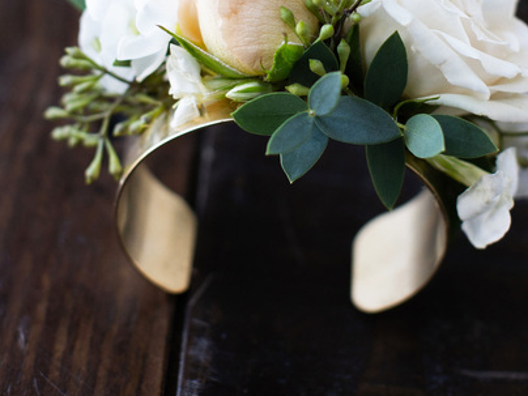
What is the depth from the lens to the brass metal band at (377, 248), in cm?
31.8
